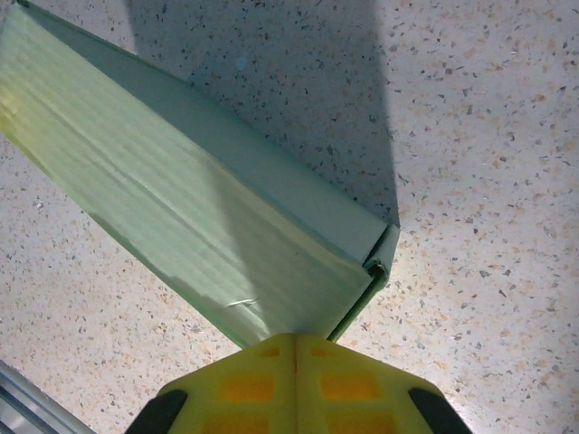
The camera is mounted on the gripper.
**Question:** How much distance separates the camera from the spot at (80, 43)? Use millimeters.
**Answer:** 113 mm

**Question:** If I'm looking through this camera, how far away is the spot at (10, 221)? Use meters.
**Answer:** 0.27 m

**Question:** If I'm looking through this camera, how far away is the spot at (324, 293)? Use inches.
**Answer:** 4 in

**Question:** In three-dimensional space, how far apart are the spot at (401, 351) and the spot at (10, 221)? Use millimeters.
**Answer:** 298 mm

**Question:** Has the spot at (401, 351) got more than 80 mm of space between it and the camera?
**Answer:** Yes

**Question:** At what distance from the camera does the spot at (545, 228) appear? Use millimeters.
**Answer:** 160 mm

